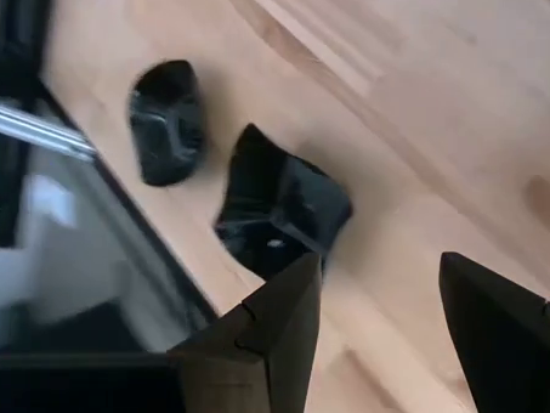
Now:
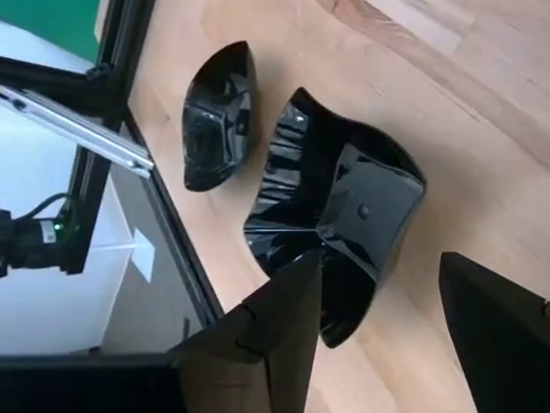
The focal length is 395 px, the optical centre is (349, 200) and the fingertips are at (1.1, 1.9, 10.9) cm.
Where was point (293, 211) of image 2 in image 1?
[251, 208]
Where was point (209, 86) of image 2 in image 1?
[155, 96]
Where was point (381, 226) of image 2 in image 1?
[324, 220]
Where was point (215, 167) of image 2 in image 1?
[169, 164]
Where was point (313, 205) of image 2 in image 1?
[266, 203]
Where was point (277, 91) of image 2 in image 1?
[219, 99]
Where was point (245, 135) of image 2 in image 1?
[198, 140]
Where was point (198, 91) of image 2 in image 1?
[144, 100]
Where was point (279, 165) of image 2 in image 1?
[241, 179]
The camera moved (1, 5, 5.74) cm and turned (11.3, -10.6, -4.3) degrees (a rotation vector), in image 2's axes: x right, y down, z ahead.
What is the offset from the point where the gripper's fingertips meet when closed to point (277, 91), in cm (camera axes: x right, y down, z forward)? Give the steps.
Match in image 1: (219, 99)
Lens distortion: small
Corrected for the turn = (219, 99) rotated by (-11.3, 10.6, 4.3) degrees = (303, 175)
Disparity in y = 175 - 91 = 84 px
Pixels from centre = 175 - 200 = -25 px
Depth = (focal length * move down - pixels from centre * move ahead) / disparity = (395 * 5 - (-25) * 5.74) / 84 = (1975 - (-143.5)) / 84 = 2118.5 / 84 = 25.2 cm
Right of the camera = (x - centre x) * depth / focal length = (277 - 349) * 25.2 / 395 = -4.6 cm
Down from the camera = (y - centre y) * depth / focal length = (91 - 200) * 25.2 / 395 = -7.0 cm
Offset = (right, down, depth) - fingertips = (-4.6, -7.0, 25.2) - (1.1, 1.9, 10.9) = (-5.7, -8.9, 14.3) cm
If I closed now, would that point be between the fingertips? no
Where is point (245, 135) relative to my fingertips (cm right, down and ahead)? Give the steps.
Match in image 1: (198, 140)
Lens distortion: small
Corrected for the turn = (198, 140) rotated by (-11.3, 10.6, 4.3) degrees = (280, 212)
Disparity in y = 212 - 135 = 77 px
Pixels from centre = 212 - 200 = 12 px
Depth = (focal length * move down - pixels from centre * move ahead) / disparity = (395 * 5 - 12 * 5.74) / 77 = (1975 - 68.88) / 77 = 1906.12 / 77 = 24.8 cm
Right of the camera = (x - centre x) * depth / focal length = (245 - 349) * 24.8 / 395 = -6.5 cm
Down from the camera = (y - centre y) * depth / focal length = (135 - 200) * 24.8 / 395 = -4.1 cm
Offset = (right, down, depth) - fingertips = (-6.5, -4.1, 24.8) - (1.1, 1.9, 10.9) = (-7.6, -6.0, 13.9) cm
If I closed now, would that point be between the fingertips? no
